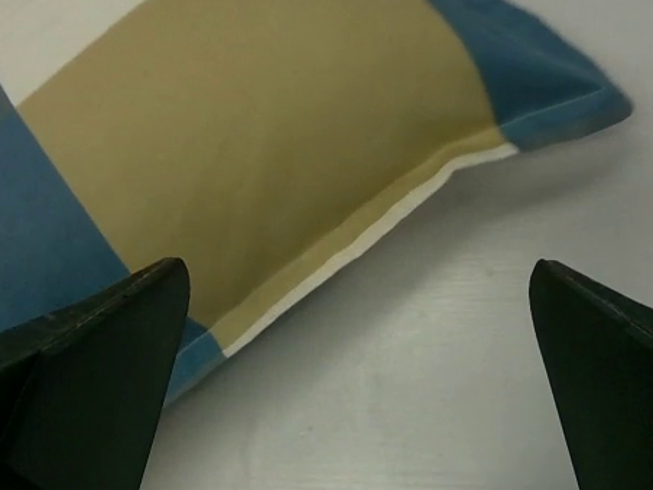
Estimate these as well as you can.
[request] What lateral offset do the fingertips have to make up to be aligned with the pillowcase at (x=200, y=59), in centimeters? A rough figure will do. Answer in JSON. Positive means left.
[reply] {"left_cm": 7}
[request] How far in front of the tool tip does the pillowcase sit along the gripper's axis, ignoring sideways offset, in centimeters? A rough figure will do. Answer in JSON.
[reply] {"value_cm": 14}
